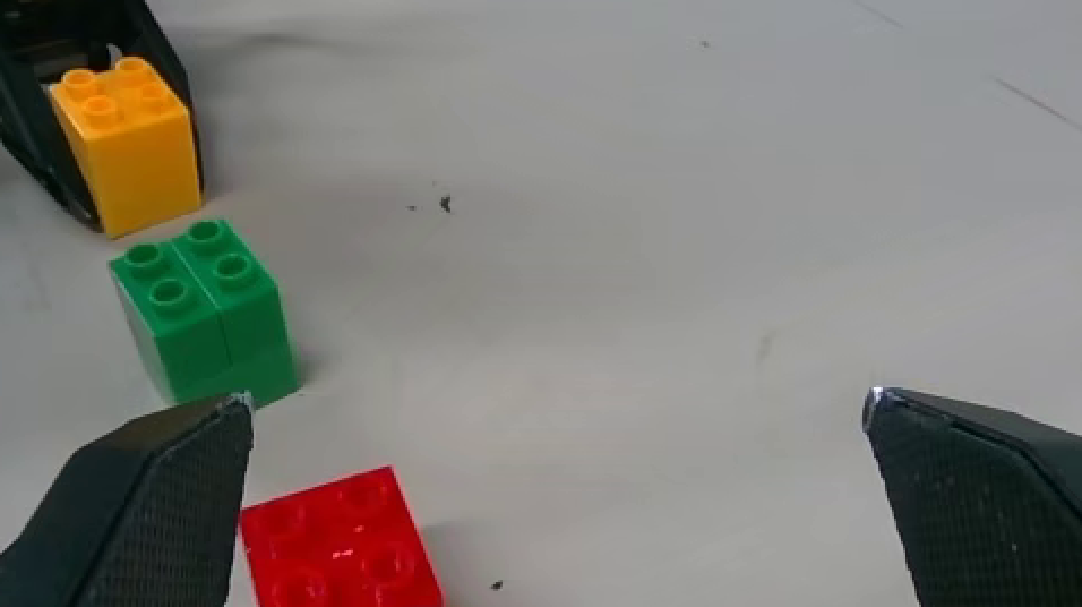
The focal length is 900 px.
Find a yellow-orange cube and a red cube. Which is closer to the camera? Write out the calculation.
Yellow-orange cube: pixel (127, 125), depth ≈ 25.1 cm
Red cube: pixel (342, 578), depth ≈ 15.6 cm
Comparison: 15.6 < 25.1
Closer: red cube
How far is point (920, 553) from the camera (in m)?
0.090
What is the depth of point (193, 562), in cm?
8.1
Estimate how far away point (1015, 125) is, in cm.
31.5
